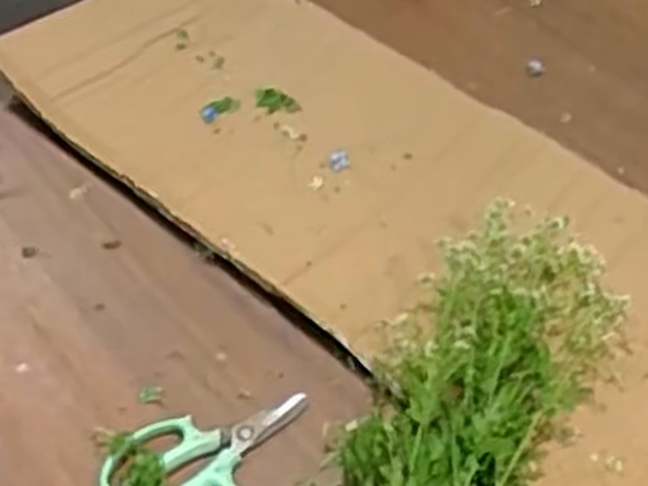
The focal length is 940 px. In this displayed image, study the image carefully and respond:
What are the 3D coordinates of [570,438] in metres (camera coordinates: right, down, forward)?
(0.183, 0.145, 0.690)

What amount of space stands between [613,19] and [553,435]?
0.595 meters

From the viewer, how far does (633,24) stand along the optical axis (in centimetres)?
107.7

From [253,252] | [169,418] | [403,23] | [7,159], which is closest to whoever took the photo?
[169,418]

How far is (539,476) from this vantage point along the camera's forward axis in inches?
26.06

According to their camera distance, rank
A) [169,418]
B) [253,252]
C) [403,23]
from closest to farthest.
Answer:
1. [169,418]
2. [253,252]
3. [403,23]

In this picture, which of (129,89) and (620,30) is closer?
(129,89)

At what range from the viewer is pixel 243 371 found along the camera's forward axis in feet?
2.416

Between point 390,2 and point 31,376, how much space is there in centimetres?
60.0

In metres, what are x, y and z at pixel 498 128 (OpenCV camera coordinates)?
(0.168, -0.111, 0.898)

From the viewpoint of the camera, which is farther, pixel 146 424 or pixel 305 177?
pixel 305 177

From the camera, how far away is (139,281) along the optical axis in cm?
78.4

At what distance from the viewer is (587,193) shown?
838 mm

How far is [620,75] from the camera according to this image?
3.284 ft

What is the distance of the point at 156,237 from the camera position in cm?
80.6

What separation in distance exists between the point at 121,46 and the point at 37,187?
0.572 ft

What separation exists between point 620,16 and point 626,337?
0.500 metres

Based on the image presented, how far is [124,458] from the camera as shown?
2.201 feet

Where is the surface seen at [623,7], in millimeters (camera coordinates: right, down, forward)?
(359, -282, 1104)

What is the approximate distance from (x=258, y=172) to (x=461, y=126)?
0.653ft

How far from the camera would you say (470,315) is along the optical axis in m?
0.710

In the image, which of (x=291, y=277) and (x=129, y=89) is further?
(x=129, y=89)

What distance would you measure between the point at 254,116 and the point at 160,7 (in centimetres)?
17.1
